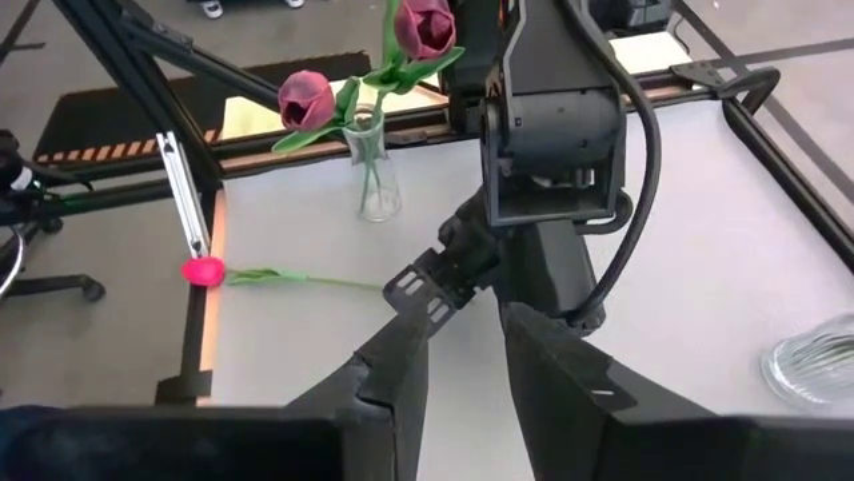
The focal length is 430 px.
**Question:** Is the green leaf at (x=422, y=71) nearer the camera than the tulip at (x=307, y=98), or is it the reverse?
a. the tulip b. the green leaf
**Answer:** a

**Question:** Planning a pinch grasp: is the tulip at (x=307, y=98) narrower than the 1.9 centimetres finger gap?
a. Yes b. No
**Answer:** b

